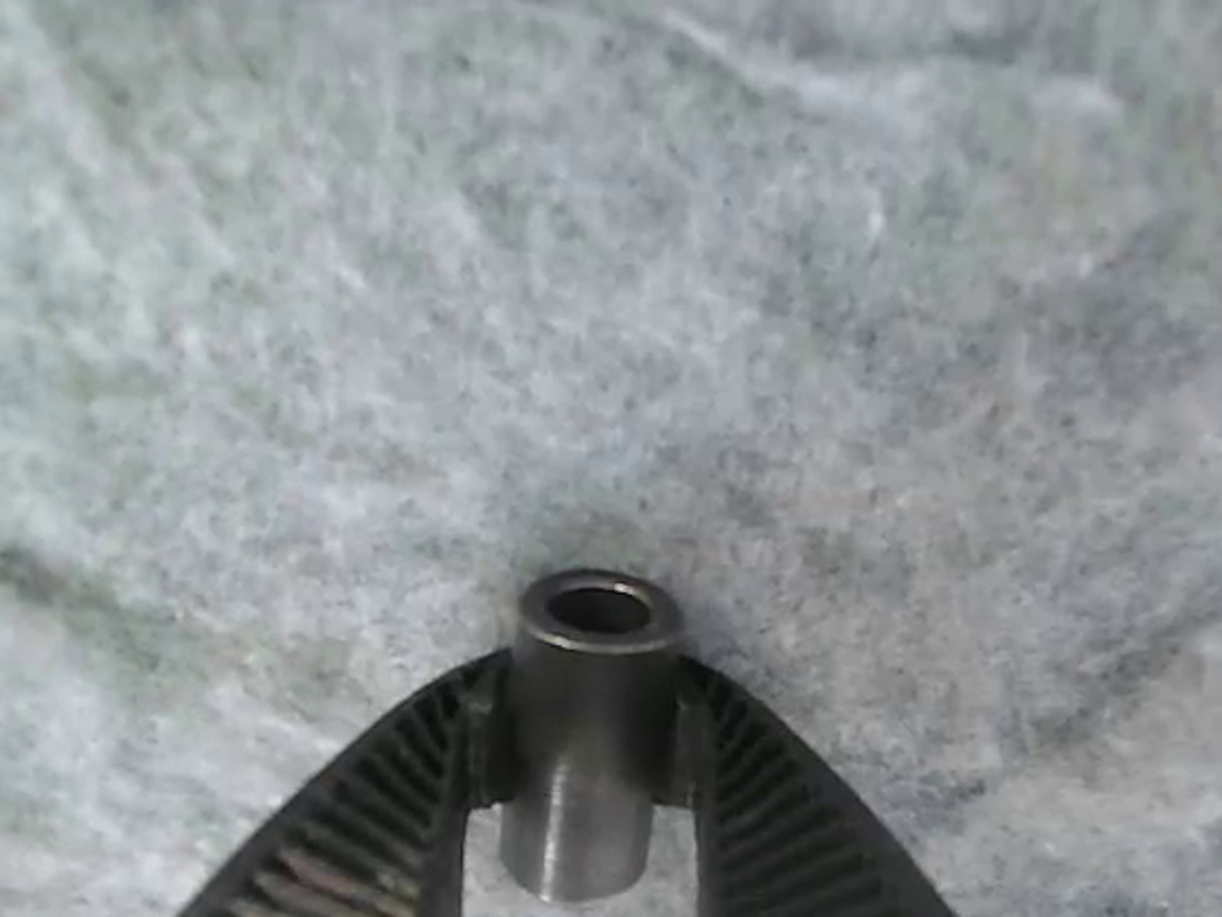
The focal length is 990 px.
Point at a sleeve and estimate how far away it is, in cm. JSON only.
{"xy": [582, 766], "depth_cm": 10.6}
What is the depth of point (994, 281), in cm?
10.1
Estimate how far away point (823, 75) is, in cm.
9.4
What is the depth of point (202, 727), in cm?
12.0
